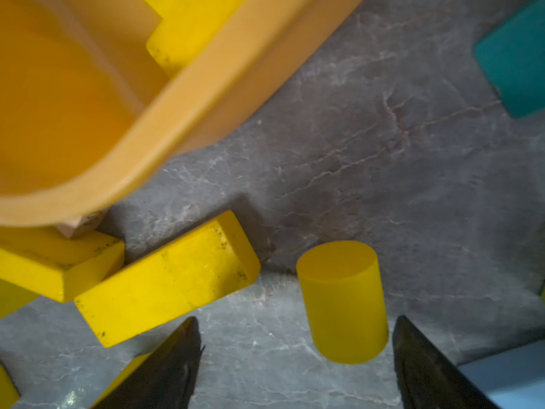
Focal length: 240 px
Question: The spot at pixel <60, 71> is less than 4 centimetres from camera, true? Yes or no?
Answer: No

Question: Camera distance of the spot at pixel <467, 30>? Give it in centimeters. Answer in a sentence.
Answer: From the viewpoint of this photo, the spot at pixel <467, 30> is 7.4 centimetres away.

Question: From this vantage point, how far off is the orange tub at <96, 172>? Give it in centimeters. Answer in a sentence.
Answer: From the viewpoint of this photo, the orange tub at <96, 172> is 4.2 centimetres away.

Question: closest to cam between the spot at pixel <460, 257> and the spot at pixel <536, 3>? Answer in a sentence.
Answer: When the spot at pixel <460, 257> and the spot at pixel <536, 3> are compared by distance to the camera, the closer is the spot at pixel <536, 3>.

Question: Camera distance of the yellow bar at <168, 280>? Give it in centimeters. Answer in a sentence.
Answer: The camera sees the yellow bar at <168, 280> at a depth of 11.1 centimetres.

Question: What's the spatial distance between the orange tub at <96, 172> and the yellow bar at <168, 280>? Give it in centimeters. Answer in a sentence.
Answer: The direct distance between the orange tub at <96, 172> and the yellow bar at <168, 280> works out to 8.0 centimetres.

Question: What's the range from the camera to the spot at pixel <542, 159>? Give it in centimeters. Answer in a sentence.
Answer: The distance from the camera to the spot at pixel <542, 159> comes out to 7.8 centimetres.

Question: How far is the spot at pixel <163, 54> from me, looking through this camera? Give it in centimeters. Answer in a sentence.
Answer: From the viewpoint of this photo, the spot at pixel <163, 54> is 8.4 centimetres away.

